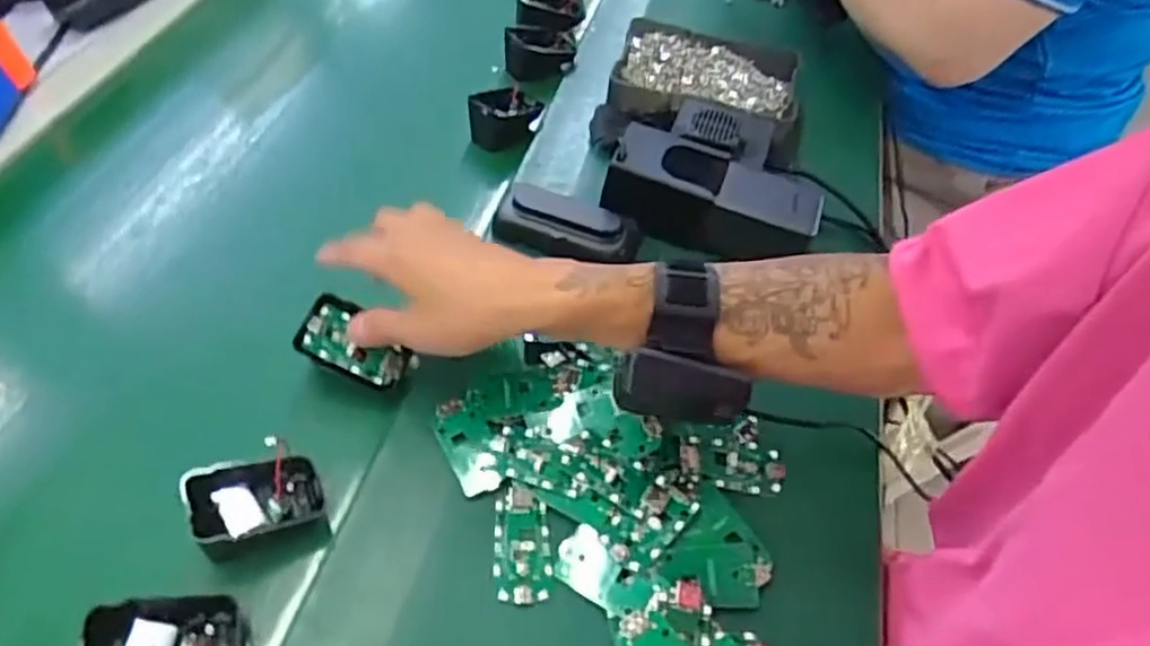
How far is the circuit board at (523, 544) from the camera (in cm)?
42.5
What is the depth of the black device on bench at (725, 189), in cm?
59.4
